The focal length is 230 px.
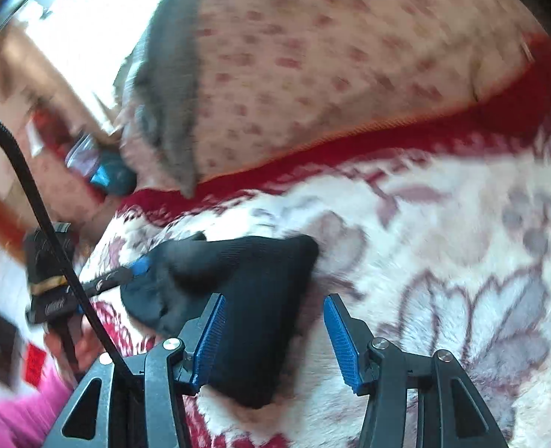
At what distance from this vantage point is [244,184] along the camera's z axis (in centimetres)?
45.5

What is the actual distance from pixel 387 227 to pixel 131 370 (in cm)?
19.9

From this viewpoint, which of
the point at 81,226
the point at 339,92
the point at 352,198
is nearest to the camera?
the point at 352,198

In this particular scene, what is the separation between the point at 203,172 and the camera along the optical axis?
570mm

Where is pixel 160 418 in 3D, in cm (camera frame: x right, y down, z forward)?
(-3.0, 5.0, 3.7)

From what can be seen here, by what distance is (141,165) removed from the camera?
79.7 centimetres

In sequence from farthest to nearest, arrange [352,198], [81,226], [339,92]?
[81,226] → [339,92] → [352,198]

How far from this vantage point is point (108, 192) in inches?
40.11

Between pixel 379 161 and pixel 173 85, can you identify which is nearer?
pixel 379 161

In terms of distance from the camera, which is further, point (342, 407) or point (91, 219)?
point (91, 219)

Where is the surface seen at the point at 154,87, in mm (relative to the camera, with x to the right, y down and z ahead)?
(-329, -385, 487)

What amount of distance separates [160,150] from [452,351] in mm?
750

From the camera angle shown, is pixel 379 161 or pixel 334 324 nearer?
pixel 334 324

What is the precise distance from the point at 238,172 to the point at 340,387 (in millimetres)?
460

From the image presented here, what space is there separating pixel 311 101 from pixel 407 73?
6.32 inches

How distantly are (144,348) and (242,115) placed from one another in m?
0.463

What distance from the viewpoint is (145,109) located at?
0.501 metres

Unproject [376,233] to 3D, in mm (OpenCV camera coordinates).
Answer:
(87, 7, 184)

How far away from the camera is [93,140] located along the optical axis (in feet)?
2.715

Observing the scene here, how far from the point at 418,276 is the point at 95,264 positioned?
88.2cm

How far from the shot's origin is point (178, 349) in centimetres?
6.9

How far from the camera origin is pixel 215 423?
0.140 m

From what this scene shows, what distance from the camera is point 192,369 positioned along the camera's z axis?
63 mm
